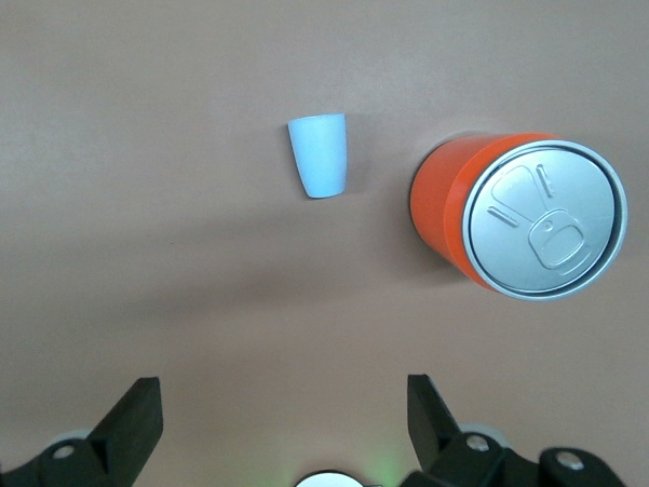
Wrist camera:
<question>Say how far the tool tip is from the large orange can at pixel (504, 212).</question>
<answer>33.2 cm</answer>
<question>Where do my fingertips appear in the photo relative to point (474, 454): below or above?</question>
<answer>above</answer>
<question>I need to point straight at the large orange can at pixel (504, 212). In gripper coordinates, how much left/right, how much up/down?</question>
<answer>20.5 cm to the right / 4.7 cm up</answer>
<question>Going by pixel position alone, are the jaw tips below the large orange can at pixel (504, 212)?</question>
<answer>yes</answer>
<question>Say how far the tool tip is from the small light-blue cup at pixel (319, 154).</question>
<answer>41.3 cm</answer>
